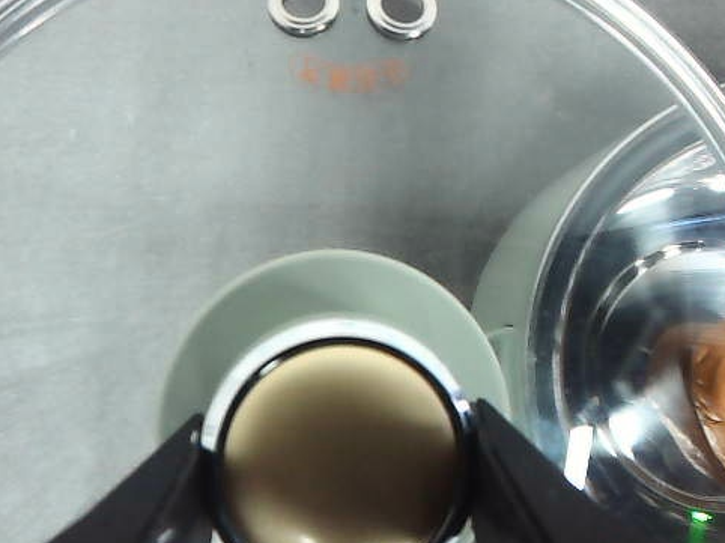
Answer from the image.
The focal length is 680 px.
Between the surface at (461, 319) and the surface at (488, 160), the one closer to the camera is the surface at (461, 319).
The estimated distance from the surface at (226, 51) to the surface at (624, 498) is 34.0 cm.
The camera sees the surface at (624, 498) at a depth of 34.5 cm.
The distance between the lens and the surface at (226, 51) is 42.6 cm.
